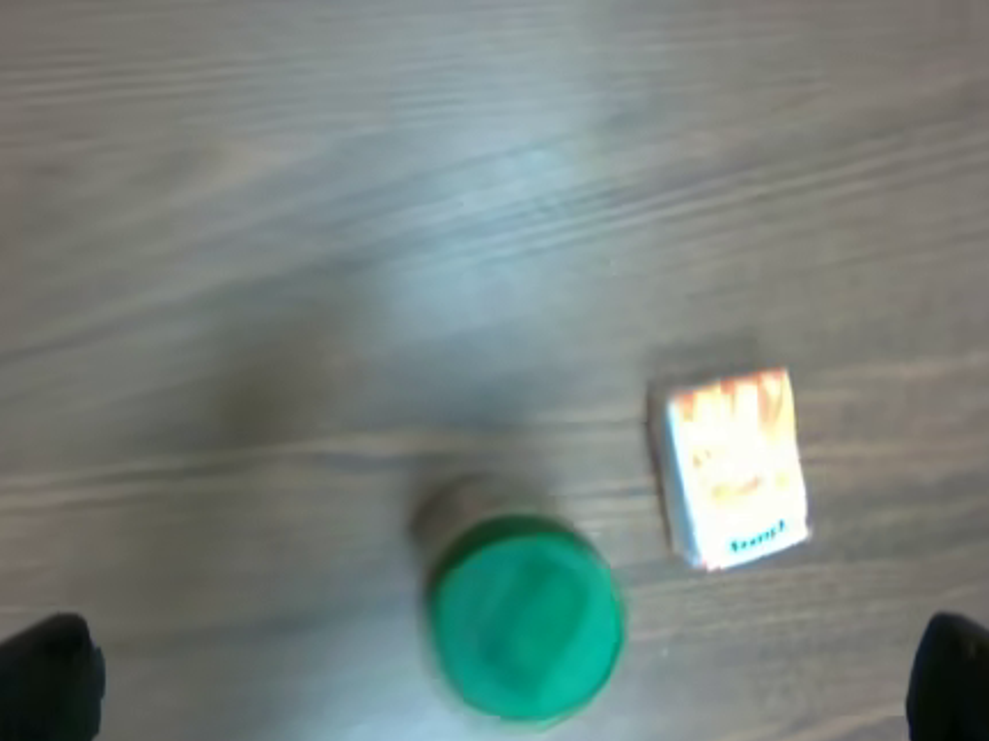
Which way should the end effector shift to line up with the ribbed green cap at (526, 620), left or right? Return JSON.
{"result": "right"}

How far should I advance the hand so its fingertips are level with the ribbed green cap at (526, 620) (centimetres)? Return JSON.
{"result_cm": 11.0}

